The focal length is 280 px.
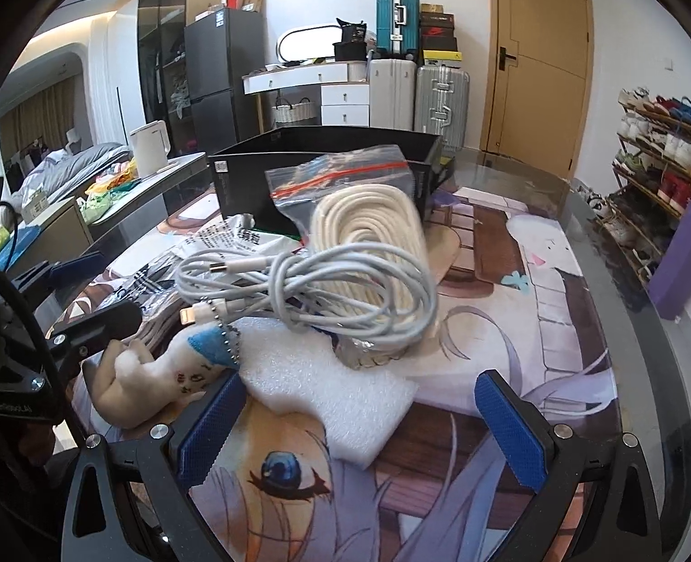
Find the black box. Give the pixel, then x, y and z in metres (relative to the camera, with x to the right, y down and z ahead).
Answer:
[256,187], at (-0.069, -0.072, 0.199)

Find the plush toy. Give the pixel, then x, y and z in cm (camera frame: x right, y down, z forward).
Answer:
(167,376), at (-8.0, 4.1, 10.0)

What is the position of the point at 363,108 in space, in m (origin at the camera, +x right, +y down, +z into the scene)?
(0.108, -1.187, 1.642)

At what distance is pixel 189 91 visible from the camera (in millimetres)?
1762

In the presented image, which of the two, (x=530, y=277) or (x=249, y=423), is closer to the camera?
(x=249, y=423)

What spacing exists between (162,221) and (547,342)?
1.277 feet

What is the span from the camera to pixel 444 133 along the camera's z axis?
61.43 inches

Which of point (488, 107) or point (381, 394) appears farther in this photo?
point (488, 107)

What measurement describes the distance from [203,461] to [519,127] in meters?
2.564

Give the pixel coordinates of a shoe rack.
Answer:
(656, 163)

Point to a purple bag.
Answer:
[683,263]

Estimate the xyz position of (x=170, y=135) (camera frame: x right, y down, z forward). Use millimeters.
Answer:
(-1808, -1513, 2157)

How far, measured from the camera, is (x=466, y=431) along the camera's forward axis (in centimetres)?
10.2

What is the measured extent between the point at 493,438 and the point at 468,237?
0.170 metres

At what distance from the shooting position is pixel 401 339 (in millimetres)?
106

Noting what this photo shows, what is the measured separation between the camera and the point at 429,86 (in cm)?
139.3

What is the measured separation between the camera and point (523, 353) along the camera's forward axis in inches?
5.14

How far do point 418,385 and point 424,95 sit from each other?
6.165ft

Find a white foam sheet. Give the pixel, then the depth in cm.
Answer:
[330, 390], 10.2 cm

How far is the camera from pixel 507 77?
1460 mm

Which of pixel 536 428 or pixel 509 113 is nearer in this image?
pixel 536 428

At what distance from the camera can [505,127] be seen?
1.751m
